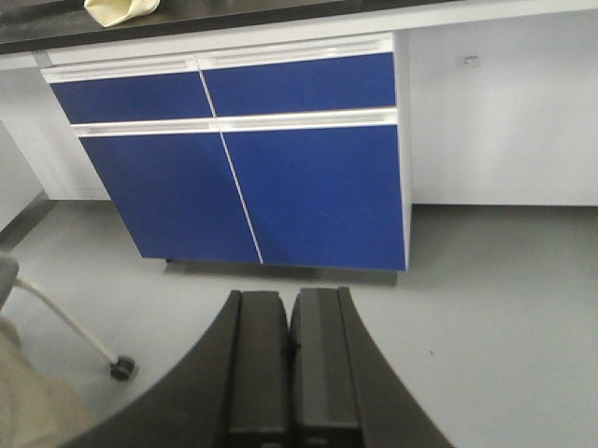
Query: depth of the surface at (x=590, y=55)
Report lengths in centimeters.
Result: 105.3 cm
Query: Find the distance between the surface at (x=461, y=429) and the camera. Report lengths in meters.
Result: 0.926 m
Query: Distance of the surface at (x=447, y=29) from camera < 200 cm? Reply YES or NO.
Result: YES
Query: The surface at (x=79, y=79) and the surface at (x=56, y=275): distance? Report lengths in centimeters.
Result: 80.0 cm
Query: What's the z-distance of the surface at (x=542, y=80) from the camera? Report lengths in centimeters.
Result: 111.5 cm
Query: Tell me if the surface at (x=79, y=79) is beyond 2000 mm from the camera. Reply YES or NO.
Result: NO
